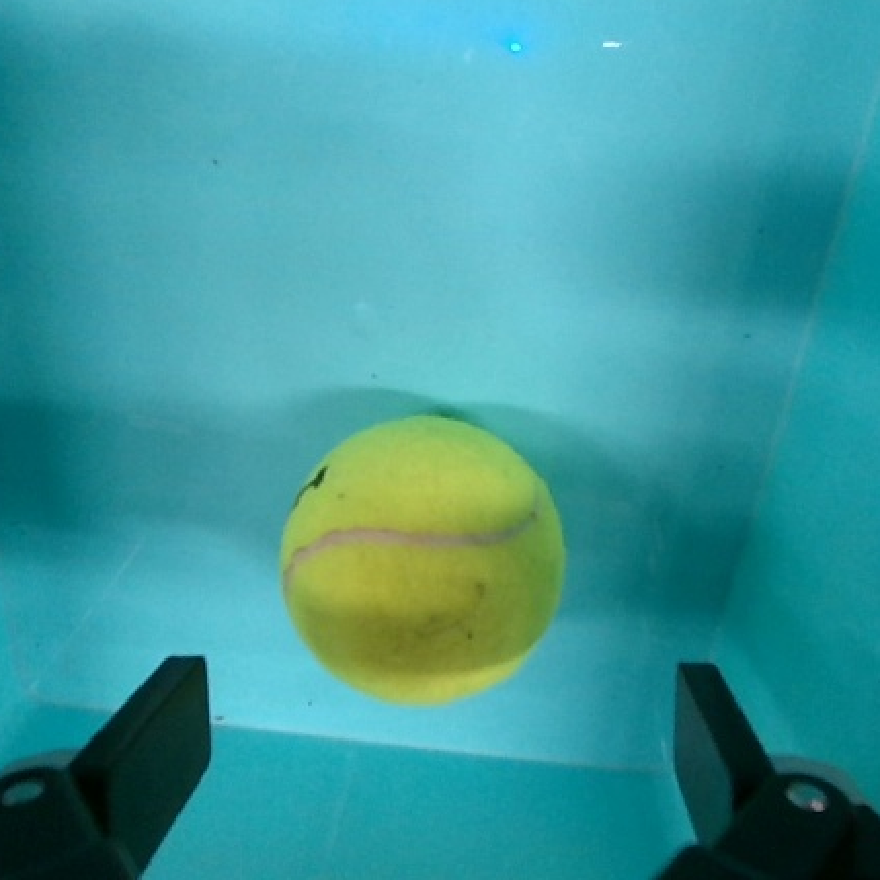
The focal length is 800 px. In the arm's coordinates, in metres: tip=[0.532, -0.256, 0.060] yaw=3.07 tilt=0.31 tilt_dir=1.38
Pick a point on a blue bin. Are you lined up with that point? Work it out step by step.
Blue bin: at (745, 202)
Where the gripper would land: (452, 649)
Gap right in the image ≈ 0.065 m
Gap up in the image ≈ 0.086 m
Image right, in the arm's axes = (cos(yaw), sin(yaw)) = (cos(3.07), sin(3.07)) = (-0.997, 0.072)
Image up, in the arm's axes = (-sin(yaw), cos(yaw)) = (-0.072, -0.997)
Move = gap right × image right + gap up × image up = 0.065 × (-0.997, 0.072) + 0.086 × (-0.072, -0.997) = (-0.071, -0.081) m
Goal = tip + move = (0.532, -0.256) + (-0.071, -0.081) = (0.461, -0.337) m
Length of the move = √((-0.071)² + (-0.081)²) = 0.108 m
Lined up (within 0.02 m)? 0.108 ≥ 0.02, so no
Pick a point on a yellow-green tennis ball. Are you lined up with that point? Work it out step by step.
Yellow-green tennis ball: at (421, 540)
Where the gripper would land: (452, 649)
Gap right in the image ≈ -0.007 m
Gap up in the image ≈ 0.023 m
Image right, in the arm's axes = (cos(yaw), sin(yaw)) = (cos(3.07), sin(3.07)) = (-0.997, 0.072)
Image up, in the arm's axes = (-sin(yaw), cos(yaw)) = (-0.072, -0.997)
Move = gap right × image right + gap up × image up = -0.007 × (-0.997, 0.072) + 0.023 × (-0.072, -0.997) = (0.005, -0.023) m
Goal = tip + move = (0.532, -0.256) + (0.005, -0.023) = (0.537, -0.279) m
Length of the move = √(0.005² + (-0.023)²) = 0.024 m
Lined up (within 0.02 m)? 0.024 ≥ 0.02, so no
